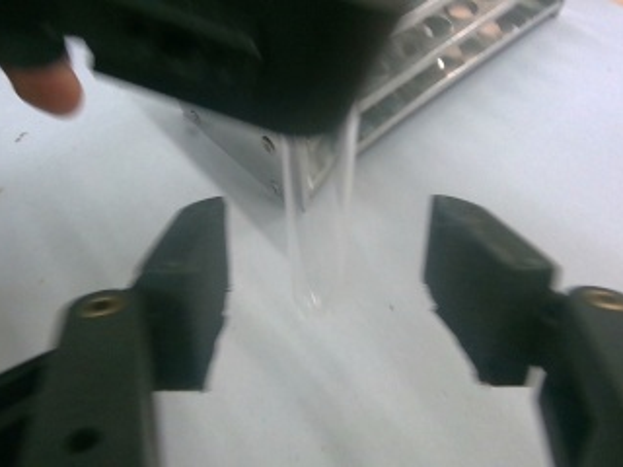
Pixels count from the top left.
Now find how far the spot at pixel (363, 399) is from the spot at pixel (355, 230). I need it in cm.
7.8
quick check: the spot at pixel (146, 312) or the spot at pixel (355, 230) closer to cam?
spot at pixel (146, 312)
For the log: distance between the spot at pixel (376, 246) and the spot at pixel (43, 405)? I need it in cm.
16.3
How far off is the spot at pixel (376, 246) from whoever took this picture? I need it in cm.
20.0
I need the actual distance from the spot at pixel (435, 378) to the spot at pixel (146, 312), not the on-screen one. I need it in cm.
12.9
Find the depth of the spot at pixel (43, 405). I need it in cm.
5.1
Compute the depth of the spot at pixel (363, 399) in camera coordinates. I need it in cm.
16.3
